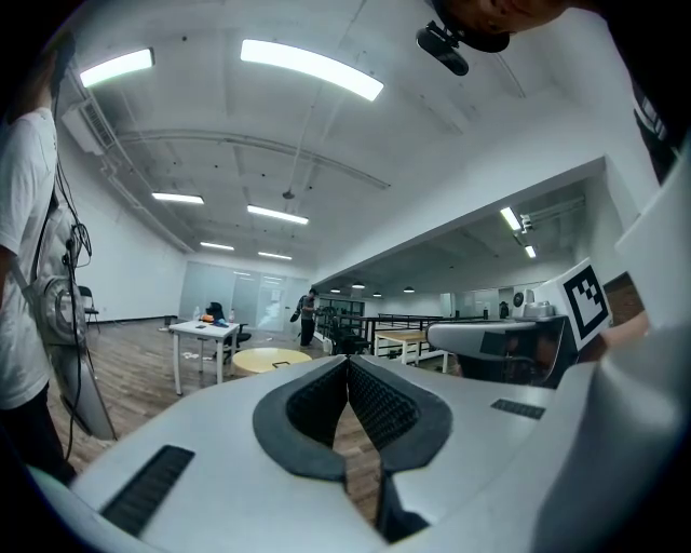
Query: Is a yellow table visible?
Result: yes
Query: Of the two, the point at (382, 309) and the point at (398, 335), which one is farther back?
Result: the point at (382, 309)
